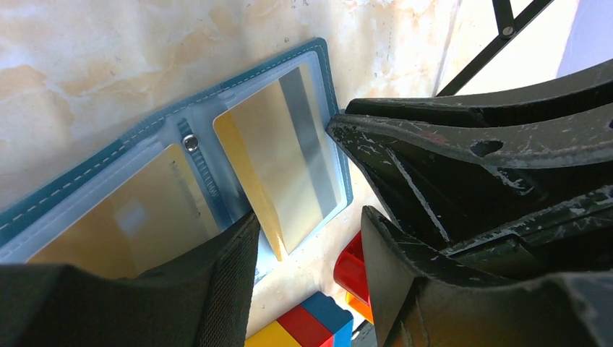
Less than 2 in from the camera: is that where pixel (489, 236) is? no
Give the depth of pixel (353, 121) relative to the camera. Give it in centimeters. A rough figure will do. ~14 cm
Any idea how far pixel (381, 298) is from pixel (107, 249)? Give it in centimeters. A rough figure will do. ~9 cm
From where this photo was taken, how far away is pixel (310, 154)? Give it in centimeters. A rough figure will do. ~16 cm
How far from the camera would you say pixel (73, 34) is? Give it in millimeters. ~87 mm
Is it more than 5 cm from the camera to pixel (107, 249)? yes
